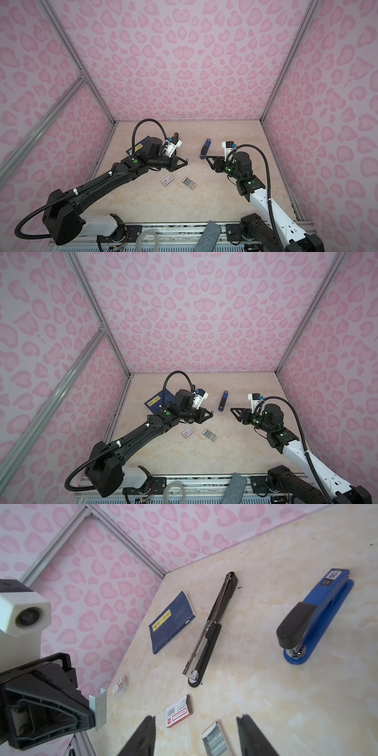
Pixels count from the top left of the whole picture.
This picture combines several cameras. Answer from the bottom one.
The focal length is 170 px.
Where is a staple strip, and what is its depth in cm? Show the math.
Position in the image: (97, 710)
Opposite edges: (97, 696), (97, 730)
Span in pixels = 730 - 696 = 34 px
Actual span: about 3.2 cm
Distance from the camera = focal length * actual span / span in pixels = 170 * 3.2 / 34 = 16.0 cm
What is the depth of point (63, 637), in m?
0.659
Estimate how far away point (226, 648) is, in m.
0.377
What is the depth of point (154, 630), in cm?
61.3
